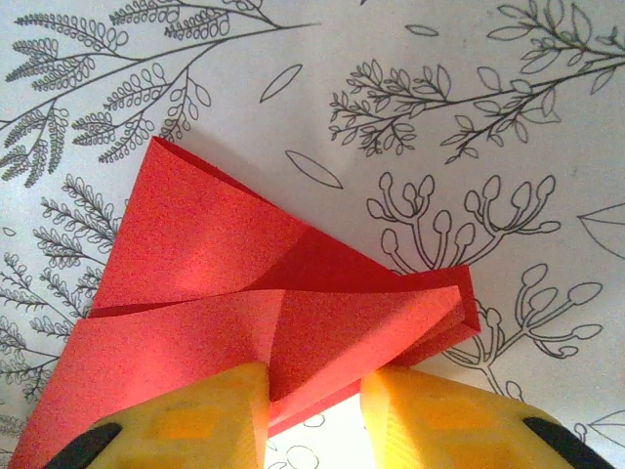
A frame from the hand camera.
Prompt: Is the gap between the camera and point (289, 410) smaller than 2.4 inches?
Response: no

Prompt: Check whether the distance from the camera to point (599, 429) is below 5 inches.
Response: yes

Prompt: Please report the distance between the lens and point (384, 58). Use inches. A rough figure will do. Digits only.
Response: 3

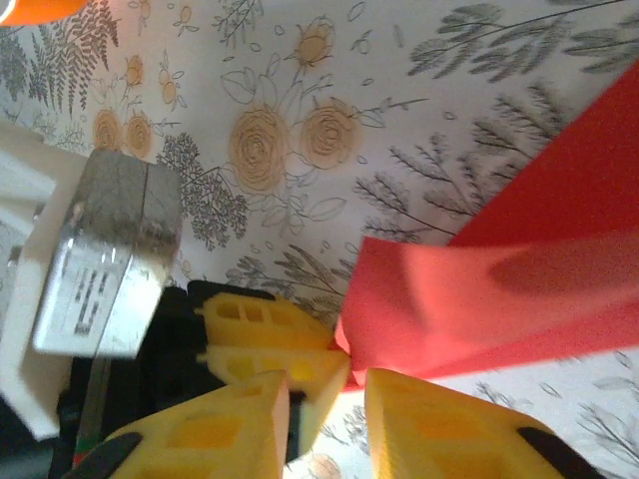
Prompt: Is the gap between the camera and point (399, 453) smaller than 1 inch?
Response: no

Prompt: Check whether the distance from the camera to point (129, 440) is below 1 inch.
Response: no

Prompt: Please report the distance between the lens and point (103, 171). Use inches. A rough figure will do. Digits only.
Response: 4

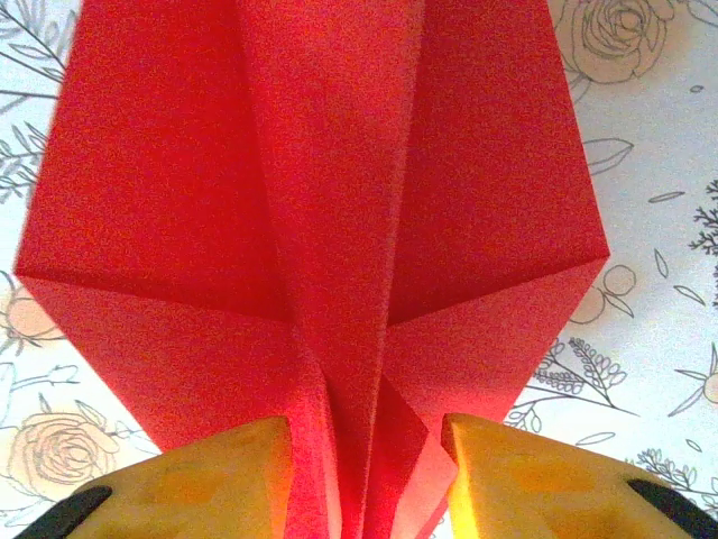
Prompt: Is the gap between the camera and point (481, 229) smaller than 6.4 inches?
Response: yes

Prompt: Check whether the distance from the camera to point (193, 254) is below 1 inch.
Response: no

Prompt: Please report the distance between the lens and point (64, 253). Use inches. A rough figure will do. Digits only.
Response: 3

